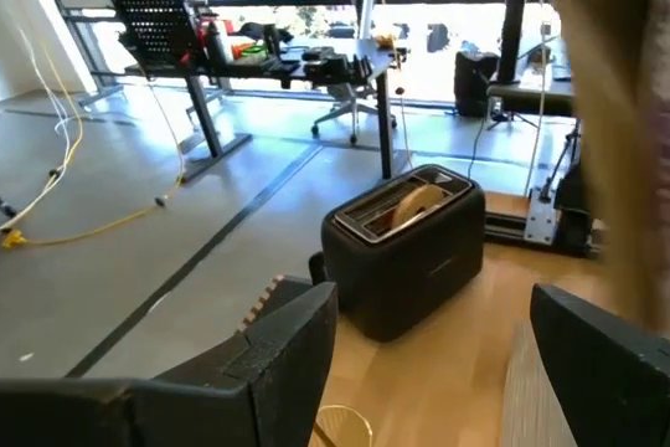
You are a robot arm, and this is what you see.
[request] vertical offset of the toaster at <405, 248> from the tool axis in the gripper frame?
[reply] down 14.4 cm
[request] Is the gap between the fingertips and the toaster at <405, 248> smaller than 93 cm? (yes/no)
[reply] yes
